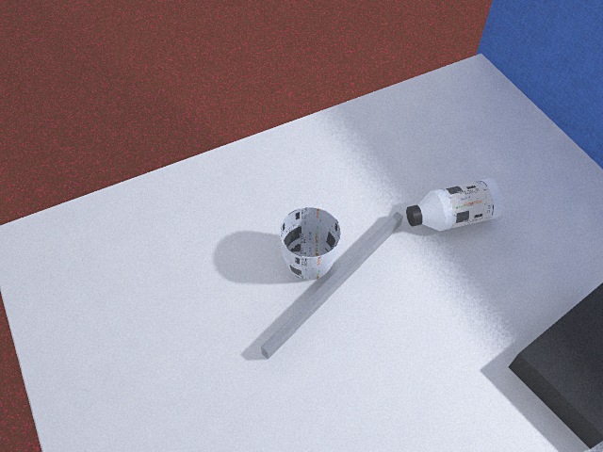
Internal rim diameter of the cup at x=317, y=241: 8.1 cm
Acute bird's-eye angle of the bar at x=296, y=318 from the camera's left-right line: 48 degrees
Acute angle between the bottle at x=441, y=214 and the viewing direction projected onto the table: 73 degrees
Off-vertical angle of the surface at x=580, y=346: 90 degrees
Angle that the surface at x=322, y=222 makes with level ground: 86 degrees
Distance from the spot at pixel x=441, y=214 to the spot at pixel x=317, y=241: 18.2 cm
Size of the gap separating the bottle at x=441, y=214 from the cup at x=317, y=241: 11.9 cm
